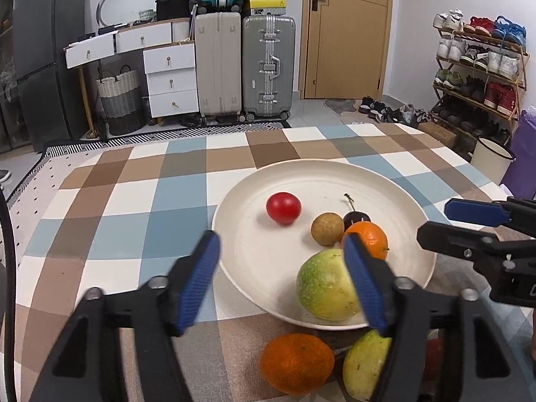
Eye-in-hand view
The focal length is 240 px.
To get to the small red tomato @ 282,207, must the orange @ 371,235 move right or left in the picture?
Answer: left
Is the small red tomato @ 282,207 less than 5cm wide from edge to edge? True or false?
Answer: true
